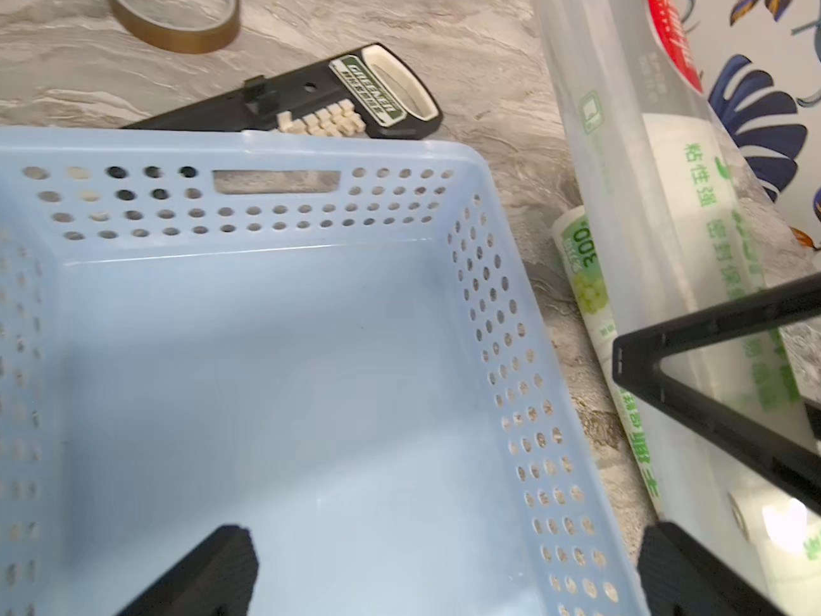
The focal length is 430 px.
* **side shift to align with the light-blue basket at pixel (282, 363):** left 10.2 centimetres
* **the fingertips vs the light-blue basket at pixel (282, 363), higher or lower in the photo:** lower
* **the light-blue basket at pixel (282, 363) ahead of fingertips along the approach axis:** 15.8 centimetres
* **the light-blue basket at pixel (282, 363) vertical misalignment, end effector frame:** down 5.4 centimetres
